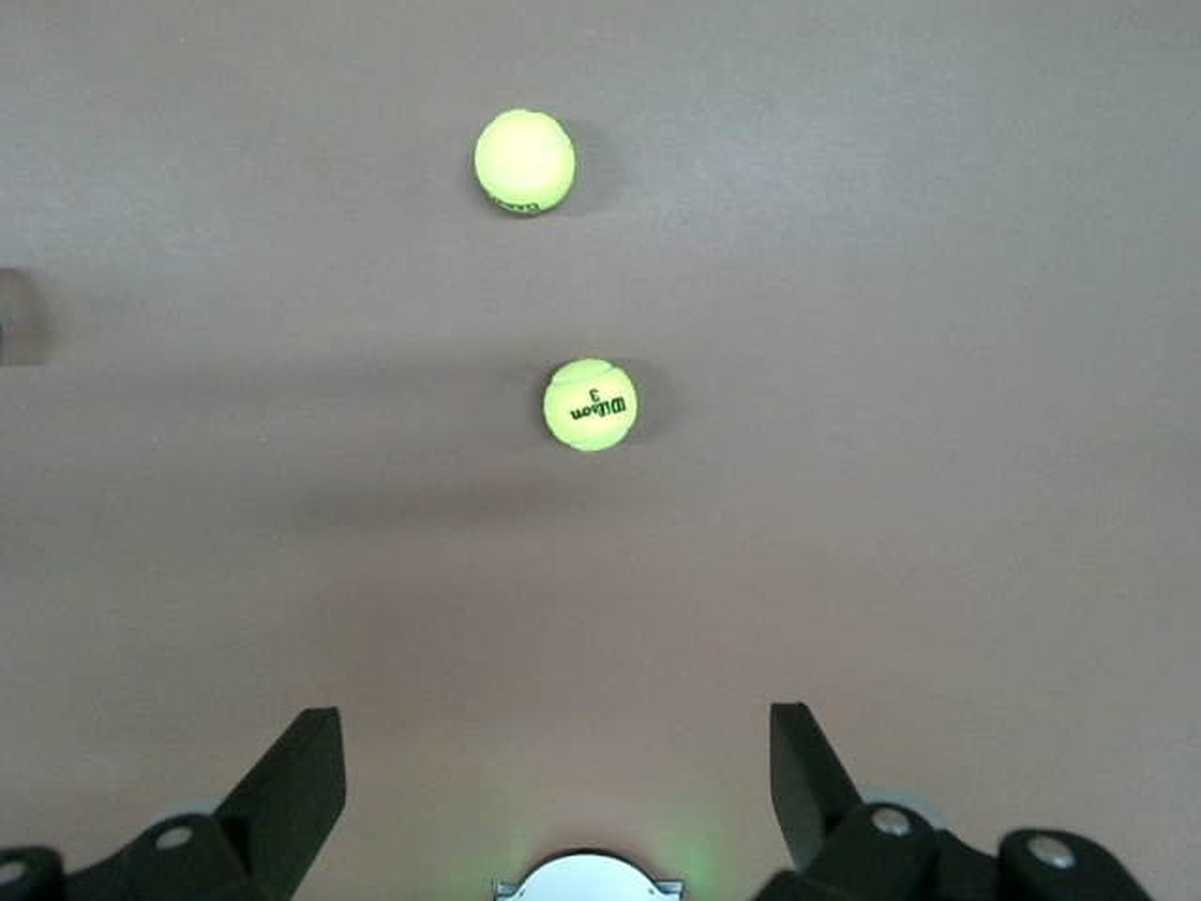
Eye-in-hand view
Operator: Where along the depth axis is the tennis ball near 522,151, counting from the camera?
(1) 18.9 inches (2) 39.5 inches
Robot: (1) 18.9 inches
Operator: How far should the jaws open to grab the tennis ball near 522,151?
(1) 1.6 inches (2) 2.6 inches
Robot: (2) 2.6 inches
